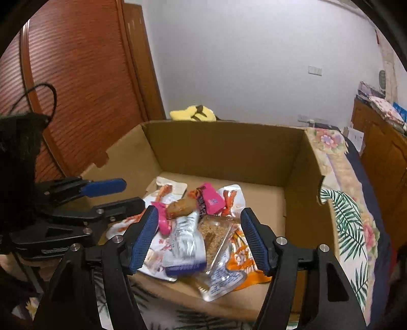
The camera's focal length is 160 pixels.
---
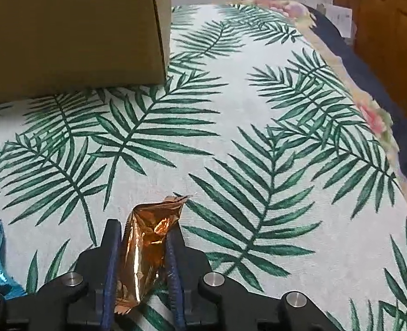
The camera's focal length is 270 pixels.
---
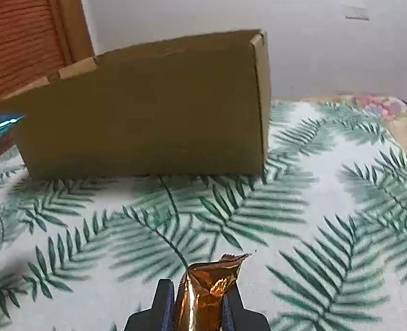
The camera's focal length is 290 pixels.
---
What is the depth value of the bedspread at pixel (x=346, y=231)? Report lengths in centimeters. Approx. 19.6 cm
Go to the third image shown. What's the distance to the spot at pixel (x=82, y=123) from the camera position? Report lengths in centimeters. Approx. 28.8 cm
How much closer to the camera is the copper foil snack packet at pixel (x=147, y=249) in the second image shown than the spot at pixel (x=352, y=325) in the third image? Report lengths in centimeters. 2.5 cm
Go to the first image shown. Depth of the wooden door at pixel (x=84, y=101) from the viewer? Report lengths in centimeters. Approx. 61.2 cm
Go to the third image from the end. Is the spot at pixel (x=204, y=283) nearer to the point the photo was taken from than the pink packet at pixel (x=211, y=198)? Yes
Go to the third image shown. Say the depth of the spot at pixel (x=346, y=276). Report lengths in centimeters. Approx. 16.1 cm
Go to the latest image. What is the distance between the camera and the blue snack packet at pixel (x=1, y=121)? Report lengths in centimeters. Approx. 16.4 cm
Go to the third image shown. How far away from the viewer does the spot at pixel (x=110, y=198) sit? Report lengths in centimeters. Approx. 28.3 cm
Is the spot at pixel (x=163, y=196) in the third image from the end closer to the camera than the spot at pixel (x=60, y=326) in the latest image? No
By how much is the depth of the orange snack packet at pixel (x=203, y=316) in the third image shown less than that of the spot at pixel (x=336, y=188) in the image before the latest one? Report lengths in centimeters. 5.7 cm
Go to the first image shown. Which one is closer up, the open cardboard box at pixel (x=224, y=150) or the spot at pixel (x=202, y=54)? The open cardboard box at pixel (x=224, y=150)
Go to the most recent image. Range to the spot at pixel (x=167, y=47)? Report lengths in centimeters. Approx. 45.8 cm
